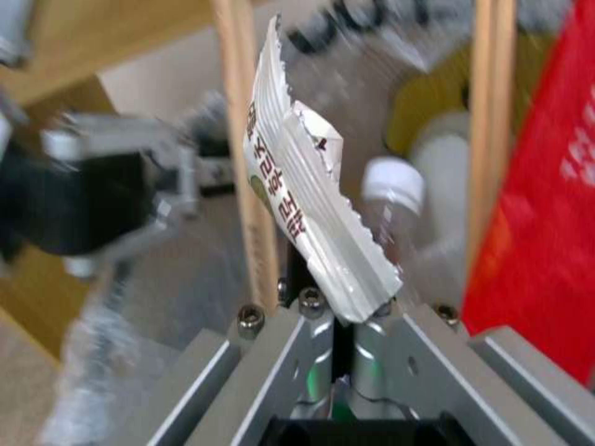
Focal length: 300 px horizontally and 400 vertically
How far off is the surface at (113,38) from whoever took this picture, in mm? 258
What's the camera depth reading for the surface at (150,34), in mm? 258
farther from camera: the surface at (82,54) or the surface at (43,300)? surface at (43,300)
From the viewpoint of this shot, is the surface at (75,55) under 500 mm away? Yes.
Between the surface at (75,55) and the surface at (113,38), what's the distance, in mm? 41
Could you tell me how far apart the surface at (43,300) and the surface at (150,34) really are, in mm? 430
